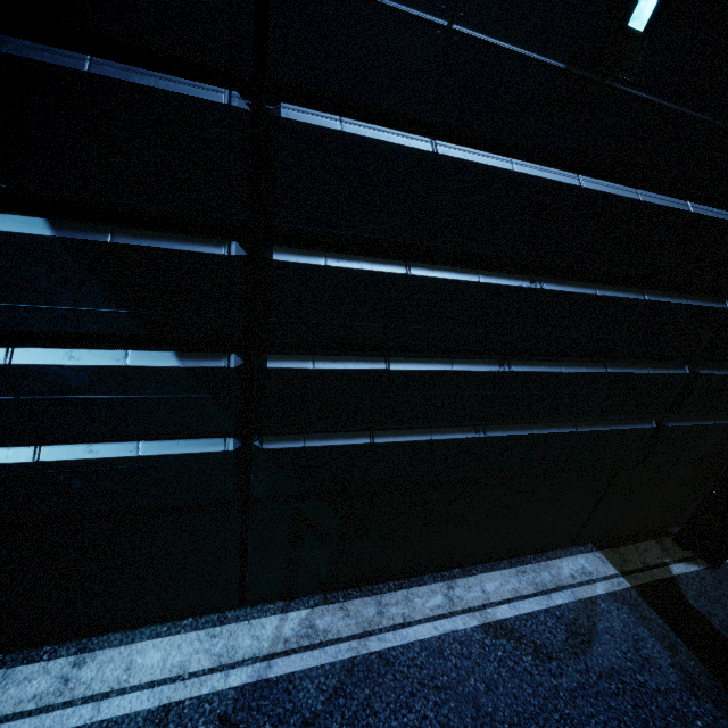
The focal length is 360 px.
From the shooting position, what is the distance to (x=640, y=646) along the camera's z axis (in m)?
5.54

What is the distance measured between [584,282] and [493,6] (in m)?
2.58

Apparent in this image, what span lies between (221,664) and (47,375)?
406 cm

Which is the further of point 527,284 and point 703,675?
point 703,675

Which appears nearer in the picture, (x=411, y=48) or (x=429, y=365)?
(x=411, y=48)

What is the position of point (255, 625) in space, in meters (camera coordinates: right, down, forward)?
(-1.48, 3.55, 4.95)

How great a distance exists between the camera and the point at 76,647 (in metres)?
4.41

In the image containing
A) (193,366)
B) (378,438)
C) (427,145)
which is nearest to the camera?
(427,145)

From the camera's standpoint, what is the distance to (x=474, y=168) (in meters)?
2.95

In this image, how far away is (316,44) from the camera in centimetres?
248

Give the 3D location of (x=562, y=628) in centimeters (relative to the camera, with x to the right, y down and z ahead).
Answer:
(305, 406, 559)

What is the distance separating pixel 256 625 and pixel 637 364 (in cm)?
619

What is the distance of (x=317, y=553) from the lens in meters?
4.98

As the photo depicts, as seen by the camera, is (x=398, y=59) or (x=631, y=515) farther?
(x=631, y=515)

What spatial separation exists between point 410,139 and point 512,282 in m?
1.65

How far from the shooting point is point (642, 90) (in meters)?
3.25

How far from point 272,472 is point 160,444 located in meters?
1.10

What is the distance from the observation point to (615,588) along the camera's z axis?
637cm

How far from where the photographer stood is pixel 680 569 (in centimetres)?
699

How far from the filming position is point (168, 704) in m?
4.09

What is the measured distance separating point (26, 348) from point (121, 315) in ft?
2.46

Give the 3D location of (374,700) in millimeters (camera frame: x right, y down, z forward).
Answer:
(132, 4091, 4430)

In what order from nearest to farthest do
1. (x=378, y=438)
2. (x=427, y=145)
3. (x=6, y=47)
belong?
(x=6, y=47)
(x=427, y=145)
(x=378, y=438)
